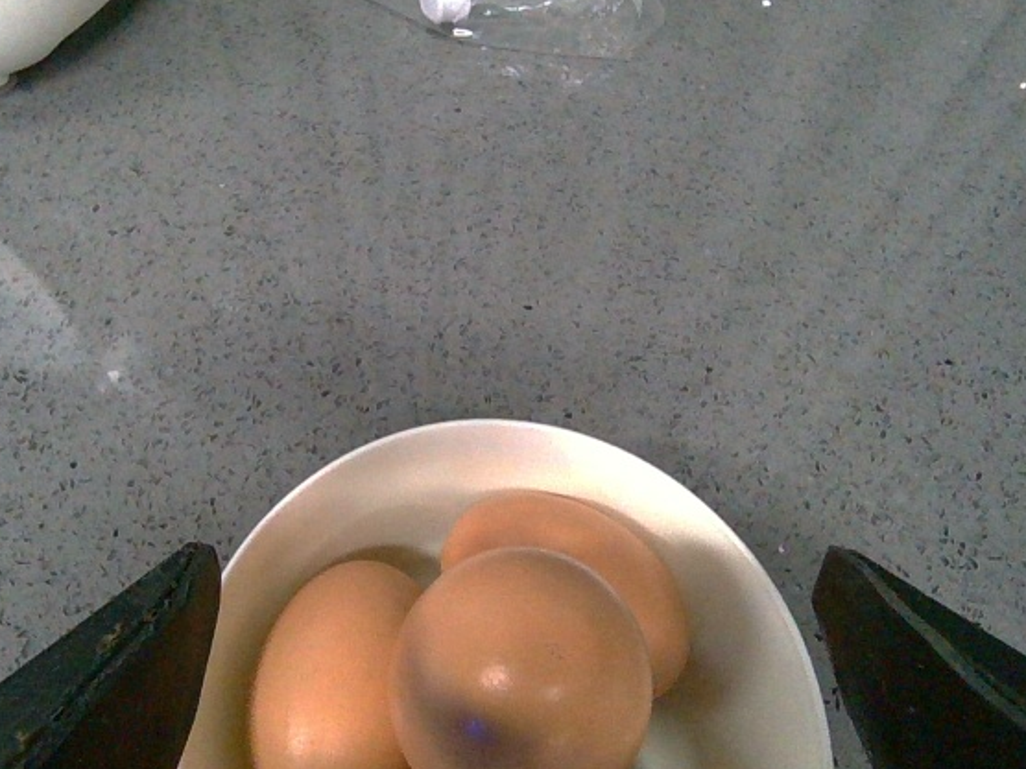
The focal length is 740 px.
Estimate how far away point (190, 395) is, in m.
0.223
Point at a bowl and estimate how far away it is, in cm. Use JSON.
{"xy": [735, 753], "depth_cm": 14.7}
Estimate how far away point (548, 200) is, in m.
0.276
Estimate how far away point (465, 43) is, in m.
0.332
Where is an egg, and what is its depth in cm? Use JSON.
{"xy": [523, 672], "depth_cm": 10.2}
